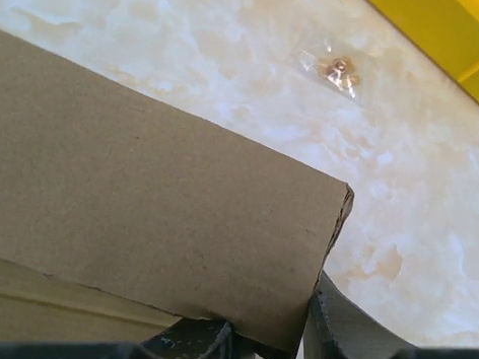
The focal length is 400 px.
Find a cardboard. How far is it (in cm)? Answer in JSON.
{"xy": [103, 189], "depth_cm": 10.7}
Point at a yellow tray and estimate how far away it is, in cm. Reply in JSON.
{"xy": [440, 6], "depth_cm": 24.3}
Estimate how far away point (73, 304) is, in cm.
16.2
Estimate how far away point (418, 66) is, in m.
0.279
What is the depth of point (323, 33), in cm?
25.3
